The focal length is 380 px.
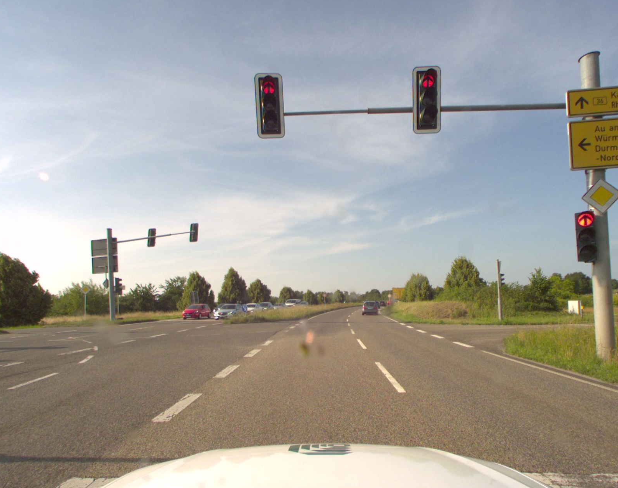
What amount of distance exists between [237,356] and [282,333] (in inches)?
322

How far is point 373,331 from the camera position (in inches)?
751

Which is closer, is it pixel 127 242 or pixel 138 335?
pixel 138 335

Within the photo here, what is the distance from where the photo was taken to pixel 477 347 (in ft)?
39.7

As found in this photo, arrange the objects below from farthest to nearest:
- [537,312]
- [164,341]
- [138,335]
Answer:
1. [537,312]
2. [138,335]
3. [164,341]

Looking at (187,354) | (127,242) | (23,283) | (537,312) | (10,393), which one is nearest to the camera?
(10,393)

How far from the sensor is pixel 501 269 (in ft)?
79.2

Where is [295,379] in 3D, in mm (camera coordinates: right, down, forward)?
(-267, 2661, 7233)

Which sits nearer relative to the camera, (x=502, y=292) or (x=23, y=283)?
(x=502, y=292)

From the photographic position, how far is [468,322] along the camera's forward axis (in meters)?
24.1

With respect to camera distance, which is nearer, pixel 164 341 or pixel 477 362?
pixel 477 362

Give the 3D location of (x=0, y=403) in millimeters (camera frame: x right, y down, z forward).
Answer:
(-4780, 2433, 5613)

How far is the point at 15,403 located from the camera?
5.62 metres

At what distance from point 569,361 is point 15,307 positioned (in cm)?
4647

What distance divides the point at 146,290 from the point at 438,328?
69728 millimetres

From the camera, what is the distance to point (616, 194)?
341 inches

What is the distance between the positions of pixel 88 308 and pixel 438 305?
51.9 metres

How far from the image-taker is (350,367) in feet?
27.8

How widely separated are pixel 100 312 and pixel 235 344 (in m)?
53.6

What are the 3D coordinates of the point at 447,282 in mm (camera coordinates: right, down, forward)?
(16664, 4634, 44737)

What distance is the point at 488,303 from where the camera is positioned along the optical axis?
29.0 m

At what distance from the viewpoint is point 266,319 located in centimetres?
2868

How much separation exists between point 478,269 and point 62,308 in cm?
6272
